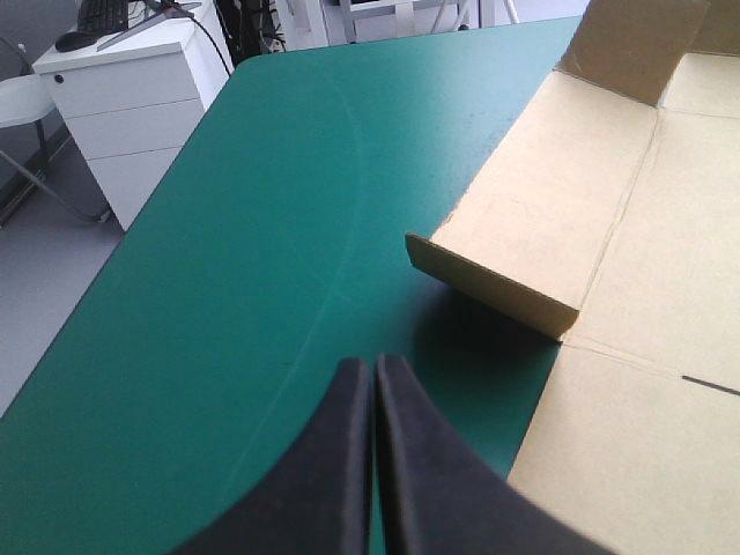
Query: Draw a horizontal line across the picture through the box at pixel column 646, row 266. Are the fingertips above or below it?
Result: The fingertips appear below the box at pixel column 646, row 266 in the picture.
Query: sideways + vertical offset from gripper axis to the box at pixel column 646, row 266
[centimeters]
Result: In the gripper's frame, pointing the fingers straight at the box at pixel column 646, row 266 calls for a shift of 17.6 centimeters right and 6.6 centimeters down.
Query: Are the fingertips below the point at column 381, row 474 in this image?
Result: No.
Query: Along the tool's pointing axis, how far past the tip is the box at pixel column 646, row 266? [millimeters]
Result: In the gripper's forward direction, the gap from the tips to the box at pixel column 646, row 266 measures 230 millimeters.
